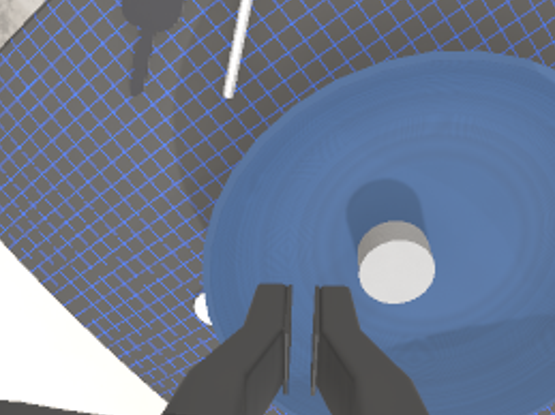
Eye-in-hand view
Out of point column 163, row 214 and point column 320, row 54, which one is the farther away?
point column 163, row 214

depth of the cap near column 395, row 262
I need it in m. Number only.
0.239

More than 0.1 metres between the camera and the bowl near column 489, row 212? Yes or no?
Yes.

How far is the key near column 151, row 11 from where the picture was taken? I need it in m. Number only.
0.216

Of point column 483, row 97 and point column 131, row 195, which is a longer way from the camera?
point column 131, row 195

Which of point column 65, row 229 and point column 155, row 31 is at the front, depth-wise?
point column 155, row 31

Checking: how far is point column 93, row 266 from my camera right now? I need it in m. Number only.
0.278

